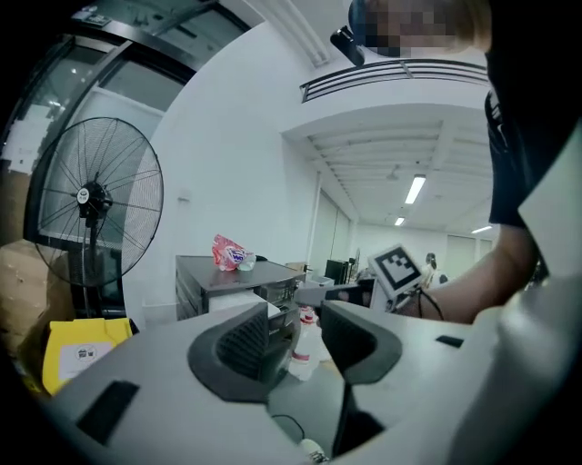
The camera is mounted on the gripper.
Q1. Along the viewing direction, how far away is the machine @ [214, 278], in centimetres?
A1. Approximately 46.1 centimetres.

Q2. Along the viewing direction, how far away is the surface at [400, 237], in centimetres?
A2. Approximately 442.6 centimetres.

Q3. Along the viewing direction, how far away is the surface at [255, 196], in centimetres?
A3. Approximately 141.7 centimetres.

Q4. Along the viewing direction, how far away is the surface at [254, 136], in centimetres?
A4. Approximately 127.0 centimetres.

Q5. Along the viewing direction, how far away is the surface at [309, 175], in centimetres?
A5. Approximately 228.6 centimetres.

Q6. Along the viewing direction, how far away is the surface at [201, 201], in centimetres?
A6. Approximately 96.5 centimetres.

